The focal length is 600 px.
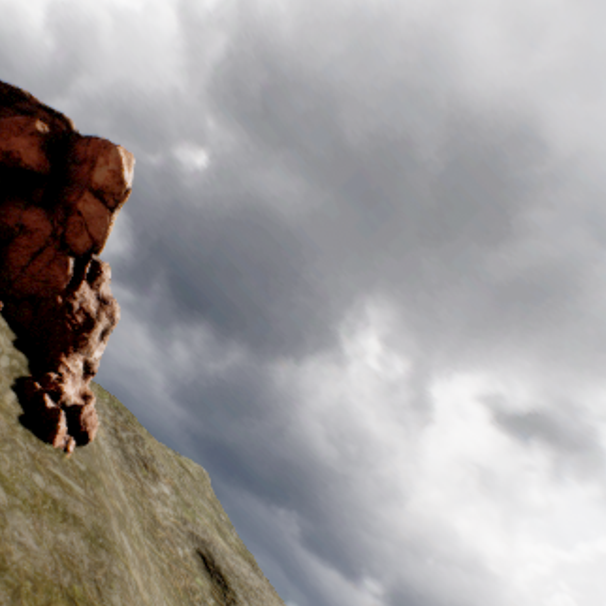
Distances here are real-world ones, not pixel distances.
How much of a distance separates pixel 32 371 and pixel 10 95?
39.9ft

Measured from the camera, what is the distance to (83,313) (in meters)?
24.9

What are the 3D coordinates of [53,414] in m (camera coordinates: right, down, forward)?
(-8.77, 3.93, 19.74)

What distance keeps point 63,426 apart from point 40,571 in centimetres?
644

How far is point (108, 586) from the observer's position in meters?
16.5

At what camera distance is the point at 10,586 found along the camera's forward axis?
509 inches

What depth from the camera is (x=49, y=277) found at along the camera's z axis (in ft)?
76.2

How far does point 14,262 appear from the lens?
2215cm

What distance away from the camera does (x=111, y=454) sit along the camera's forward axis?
129 feet

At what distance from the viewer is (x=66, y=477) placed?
18.9 metres

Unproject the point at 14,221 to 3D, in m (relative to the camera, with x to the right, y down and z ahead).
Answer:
(-11.00, -3.06, 21.98)

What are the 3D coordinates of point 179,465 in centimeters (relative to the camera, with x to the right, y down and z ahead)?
(-1525, 2004, 7040)

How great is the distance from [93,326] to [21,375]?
189 inches

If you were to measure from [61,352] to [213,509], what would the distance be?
168ft

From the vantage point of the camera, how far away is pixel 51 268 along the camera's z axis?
23.1m

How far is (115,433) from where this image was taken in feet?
146
